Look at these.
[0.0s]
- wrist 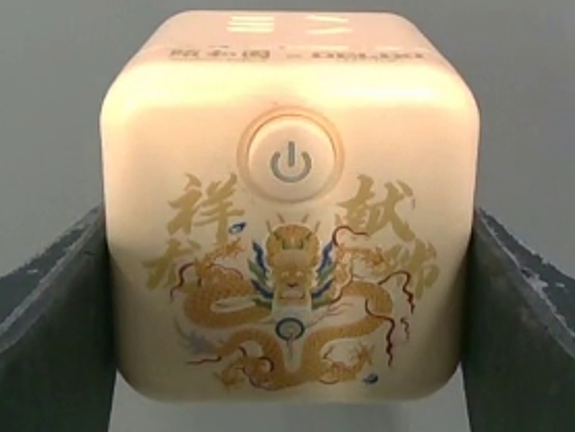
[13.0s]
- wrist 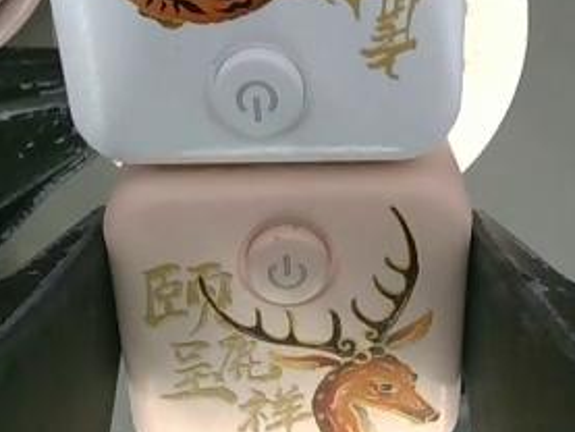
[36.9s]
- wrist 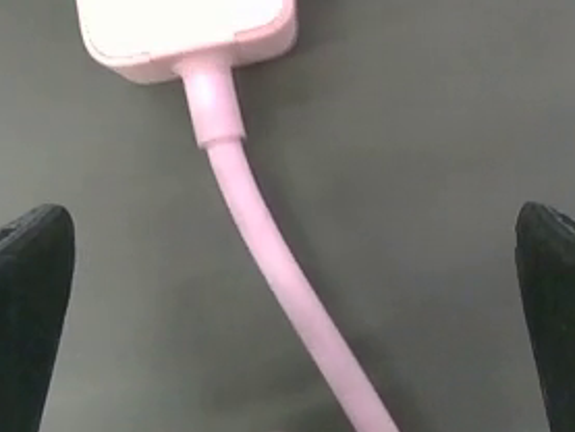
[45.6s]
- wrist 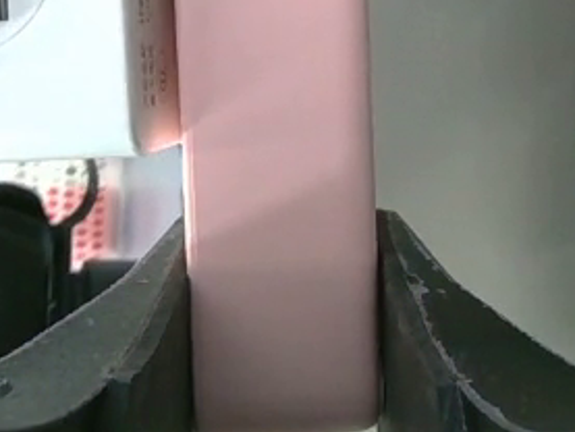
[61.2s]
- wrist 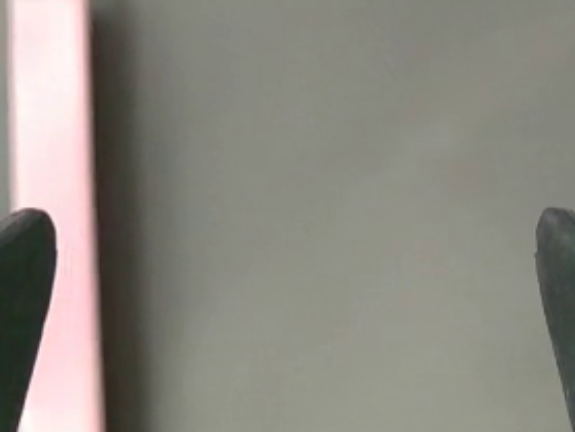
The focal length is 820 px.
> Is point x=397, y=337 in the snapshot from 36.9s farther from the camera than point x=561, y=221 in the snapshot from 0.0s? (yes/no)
no
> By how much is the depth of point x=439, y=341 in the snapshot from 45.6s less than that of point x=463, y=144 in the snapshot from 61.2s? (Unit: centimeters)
14.0 centimetres
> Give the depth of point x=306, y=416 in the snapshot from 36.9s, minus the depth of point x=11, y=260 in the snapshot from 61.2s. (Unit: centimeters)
5.2 centimetres
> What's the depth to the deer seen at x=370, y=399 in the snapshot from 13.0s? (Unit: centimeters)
about 13.6 centimetres
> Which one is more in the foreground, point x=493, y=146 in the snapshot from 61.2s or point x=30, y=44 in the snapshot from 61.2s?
point x=493, y=146 in the snapshot from 61.2s
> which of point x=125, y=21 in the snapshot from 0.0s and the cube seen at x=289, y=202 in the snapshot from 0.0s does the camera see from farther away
point x=125, y=21 in the snapshot from 0.0s
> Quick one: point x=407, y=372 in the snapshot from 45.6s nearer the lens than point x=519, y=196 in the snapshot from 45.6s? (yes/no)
yes
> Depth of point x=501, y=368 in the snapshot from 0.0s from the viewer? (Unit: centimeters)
about 9.5 centimetres
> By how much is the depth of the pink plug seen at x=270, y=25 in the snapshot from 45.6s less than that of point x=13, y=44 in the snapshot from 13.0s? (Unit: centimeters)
9.7 centimetres
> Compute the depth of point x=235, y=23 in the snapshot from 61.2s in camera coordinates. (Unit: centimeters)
about 28.3 centimetres
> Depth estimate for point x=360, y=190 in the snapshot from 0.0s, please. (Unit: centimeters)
about 12.1 centimetres
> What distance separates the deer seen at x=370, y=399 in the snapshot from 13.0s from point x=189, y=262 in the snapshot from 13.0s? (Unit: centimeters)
about 3.7 centimetres
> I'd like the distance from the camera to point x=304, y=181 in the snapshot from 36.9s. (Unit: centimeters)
about 18.3 centimetres
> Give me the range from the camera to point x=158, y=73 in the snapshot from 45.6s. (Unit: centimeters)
about 11.0 centimetres
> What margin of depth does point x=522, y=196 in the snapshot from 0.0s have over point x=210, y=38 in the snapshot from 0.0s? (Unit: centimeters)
about 9.1 centimetres
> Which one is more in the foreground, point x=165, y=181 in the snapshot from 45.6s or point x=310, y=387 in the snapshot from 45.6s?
point x=310, y=387 in the snapshot from 45.6s
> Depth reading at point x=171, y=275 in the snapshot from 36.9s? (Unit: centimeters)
about 18.4 centimetres
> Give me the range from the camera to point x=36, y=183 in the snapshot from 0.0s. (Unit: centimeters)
about 24.0 centimetres
